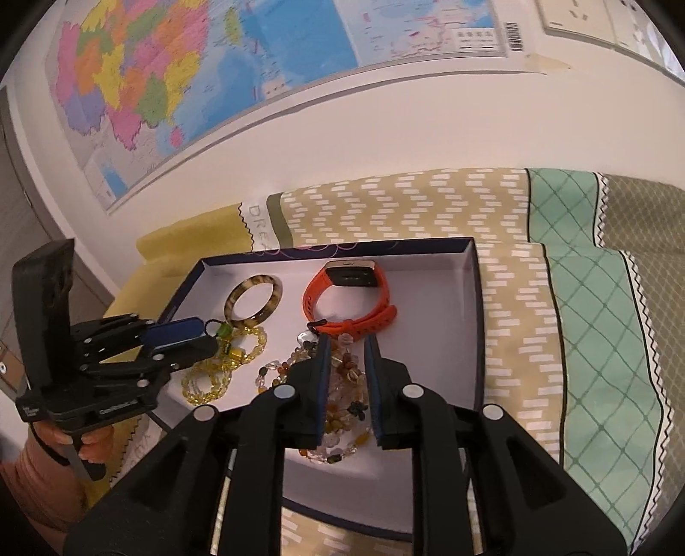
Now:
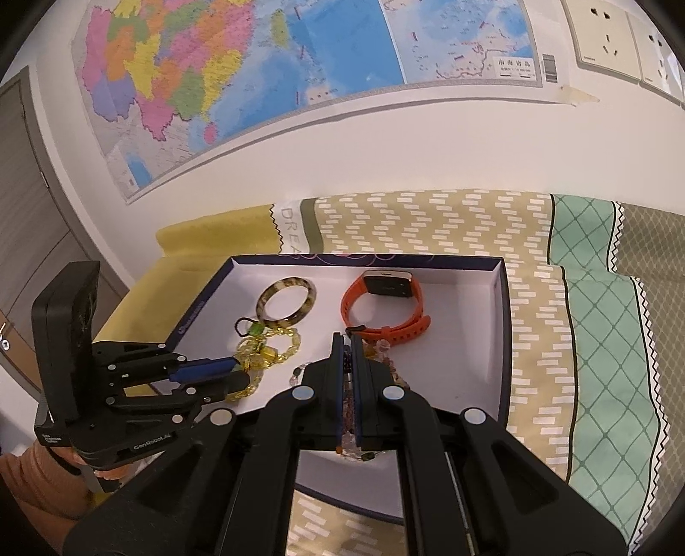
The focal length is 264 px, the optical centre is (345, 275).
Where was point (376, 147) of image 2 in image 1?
[336, 135]
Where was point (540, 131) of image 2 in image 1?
[508, 102]
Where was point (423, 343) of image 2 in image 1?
[390, 335]
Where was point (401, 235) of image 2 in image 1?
[369, 224]
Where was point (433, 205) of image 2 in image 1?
[400, 189]
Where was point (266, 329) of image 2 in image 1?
[233, 330]
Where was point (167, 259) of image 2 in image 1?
[147, 266]
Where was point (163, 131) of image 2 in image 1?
[133, 140]
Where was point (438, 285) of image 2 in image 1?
[404, 272]
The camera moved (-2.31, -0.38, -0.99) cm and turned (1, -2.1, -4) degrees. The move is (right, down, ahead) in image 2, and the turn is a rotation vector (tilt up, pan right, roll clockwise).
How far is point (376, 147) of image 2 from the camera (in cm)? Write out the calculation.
In image 1: (336, 135)
Lens distortion: too large to triangulate
Depth ~ 25.6 cm
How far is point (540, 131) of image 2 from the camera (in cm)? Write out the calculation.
In image 1: (508, 102)
Lens distortion: too large to triangulate
Depth ~ 17.0 cm
